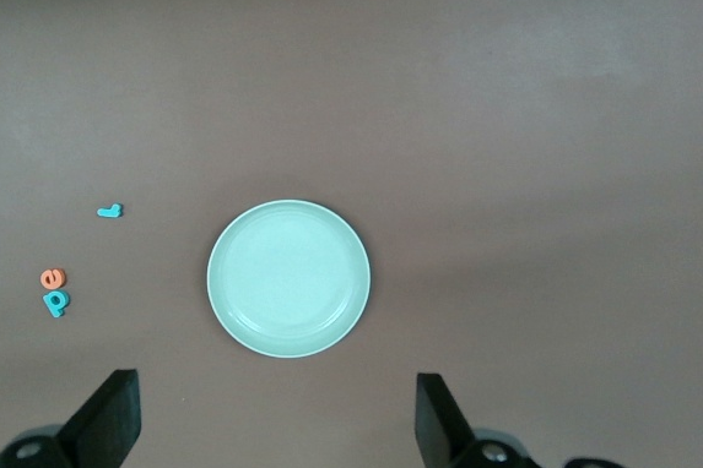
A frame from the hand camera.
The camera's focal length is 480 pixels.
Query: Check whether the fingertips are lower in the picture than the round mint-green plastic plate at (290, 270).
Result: Yes.
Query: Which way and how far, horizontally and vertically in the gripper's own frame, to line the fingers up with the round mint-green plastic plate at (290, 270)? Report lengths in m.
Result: Move the gripper 0.014 m left and 0.064 m down.
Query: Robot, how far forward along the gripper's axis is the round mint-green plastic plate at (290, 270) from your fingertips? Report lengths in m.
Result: 0.429 m ahead.
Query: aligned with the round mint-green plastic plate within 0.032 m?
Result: No
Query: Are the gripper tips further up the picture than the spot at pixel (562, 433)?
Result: Yes.
